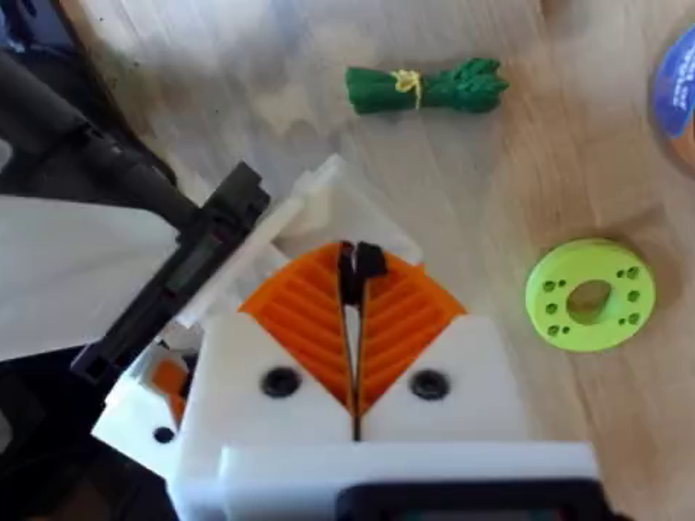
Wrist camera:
camera range to the dark green vegetable located at x=424, y=87 - 33.9 cm
pixel x=306, y=151 distance to camera - 38.0 cm
pixel x=466, y=175 minus pixel x=464, y=408 depth - 25.1 cm
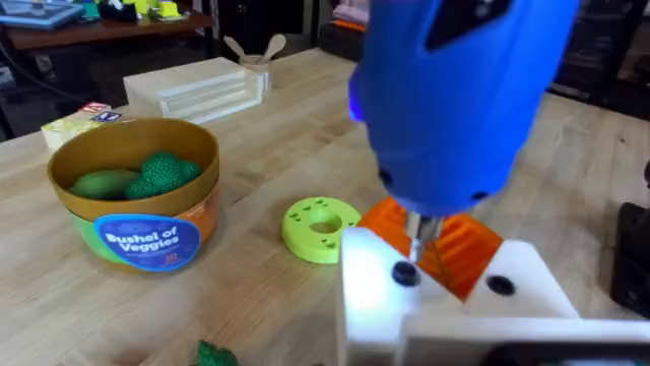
camera range to the bucket located at x=138, y=193 - 30.1 cm
pixel x=149, y=59 distance to camera - 302.8 cm
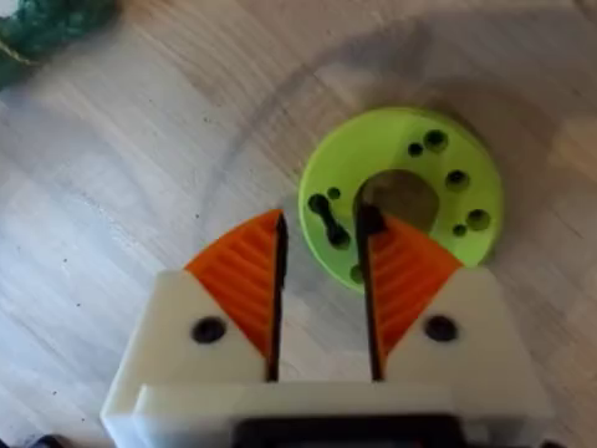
camera range to the lime-green disc located at x=409, y=187 - 21.3 cm
the vegetable located at x=23, y=45 distance to camera - 22.3 cm
